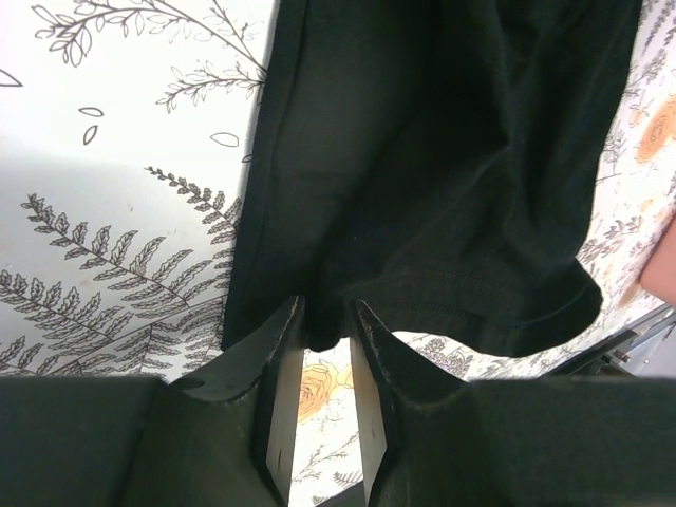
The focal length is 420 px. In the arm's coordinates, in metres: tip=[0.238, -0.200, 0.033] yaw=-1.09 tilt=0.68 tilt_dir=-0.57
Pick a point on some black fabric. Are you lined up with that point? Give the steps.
Black fabric: pixel (430, 132)
Spot straight below the gripper: (309, 292)
Offset right in the image: about 0.046 m
Offset up in the image: about 0.055 m
Image right, in the arm's axes = (cos(yaw), sin(yaw)) = (cos(-1.09), sin(-1.09)) = (0.462, -0.887)
Image up, in the arm's axes = (-sin(yaw), cos(yaw)) = (0.887, 0.462)
Move = offset right * image right + offset up * image up = 0.046 * (0.462, -0.887) + 0.055 * (0.887, 0.462) = (0.070, -0.015) m
Target = tip + move = (0.238, -0.200) + (0.070, -0.015) = (0.308, -0.215) m
Distance to move = sqrt(0.070^2 + (-0.015)^2) = 0.072 m
Lined up (within 0.02 m)? 0.072 >= 0.02, so no
